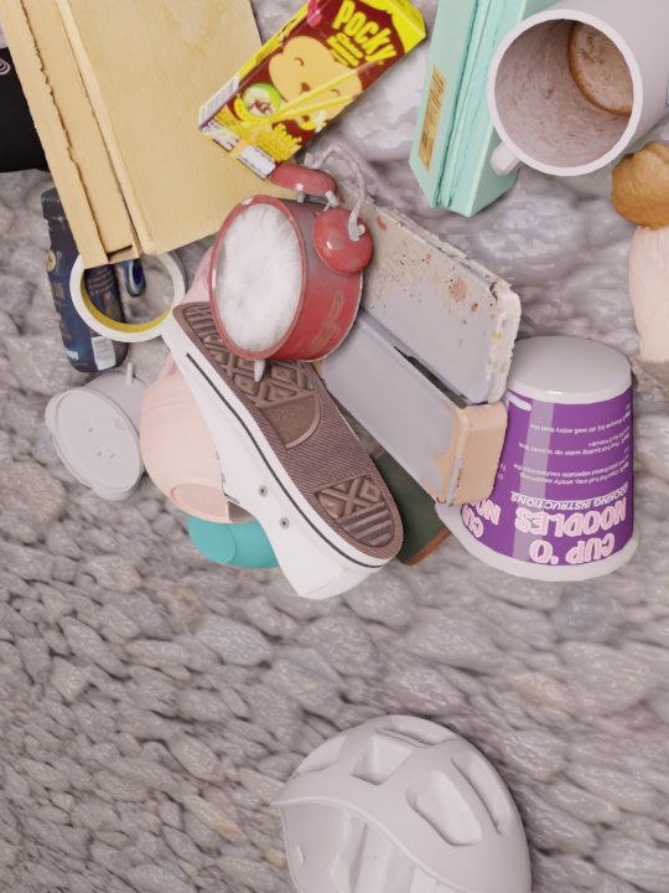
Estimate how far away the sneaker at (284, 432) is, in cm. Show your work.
Edge pixels: (183, 302), (362, 581)
Real size across the line of sight ≈ 23.7 cm
Apparent size = √((362 − 183)² + (581 − 302)²) = 331 px
Focal length ≈ 1140 px
Depth = focal length × real size / apparent size = 1140 × 23.7 / 331 = 81.6 cm
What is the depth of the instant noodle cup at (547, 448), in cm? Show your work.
Edge pixels: (542, 336), (542, 581)
Real size across the line of sight ≈ 15.8 cm
Apparent size = 581 − 336 = 245 px
Depth = focal length × real size / apparent size = 1140 × 15.8 / 245 = 73.5 cm
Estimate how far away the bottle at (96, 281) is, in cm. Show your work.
Edge pixels: (55, 188), (97, 372)
Real size across the line of sight ≈ 16.2 cm
Apparent size = √((97 − 55)² + (372 − 188)²) = 189 px
Depth = focal length × real size / apparent size = 1140 × 16.2 / 189 = 97.7 cm
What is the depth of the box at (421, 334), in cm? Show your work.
Edge pixels: (370, 201), (484, 498)
Real size across the line of sight ≈ 20.9 cm
Apparent size = √((484 − 370)² + (498 − 201)²) = 318 px
Depth = focal length × real size / apparent size = 1140 × 20.9 / 318 = 74.9 cm
